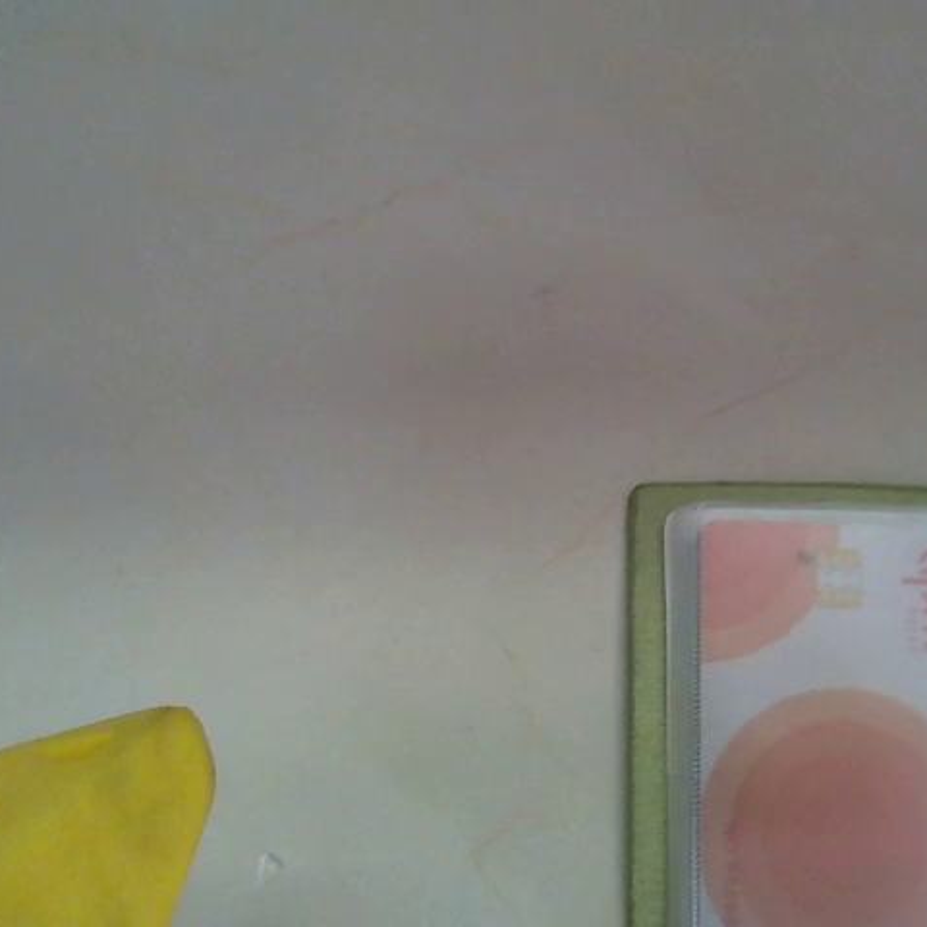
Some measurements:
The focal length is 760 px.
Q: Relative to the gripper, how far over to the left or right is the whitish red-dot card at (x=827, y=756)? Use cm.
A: right: 4.6 cm
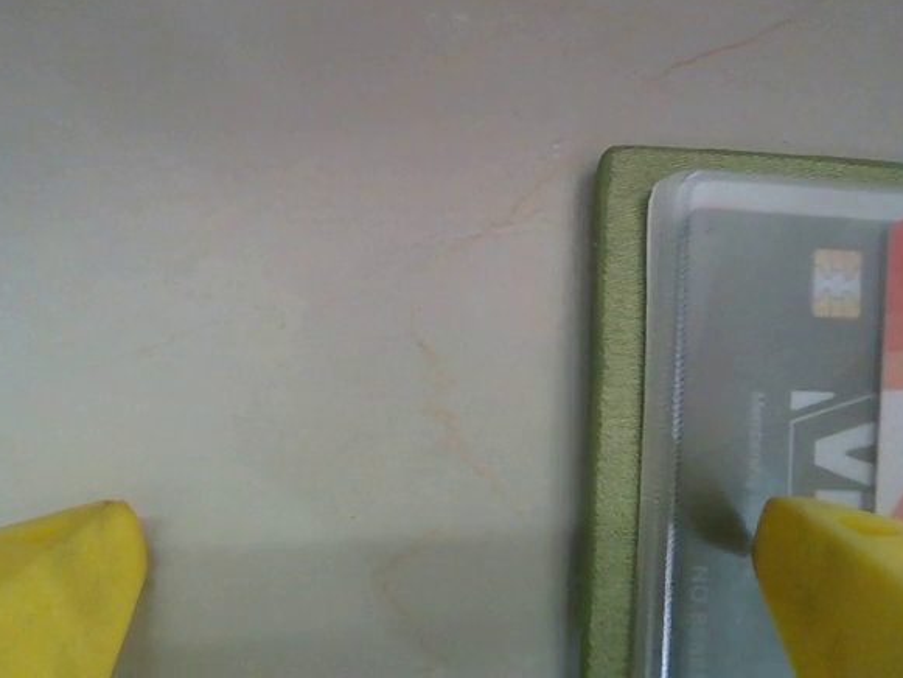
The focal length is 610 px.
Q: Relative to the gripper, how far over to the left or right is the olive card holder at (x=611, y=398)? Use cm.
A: right: 2.8 cm
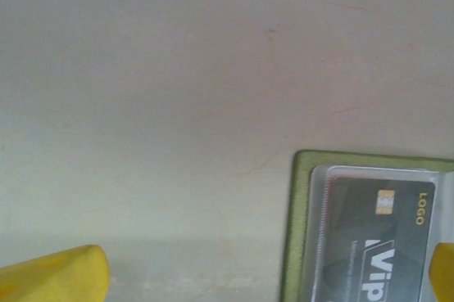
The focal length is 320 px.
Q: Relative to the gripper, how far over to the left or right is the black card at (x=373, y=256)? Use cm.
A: right: 5.0 cm
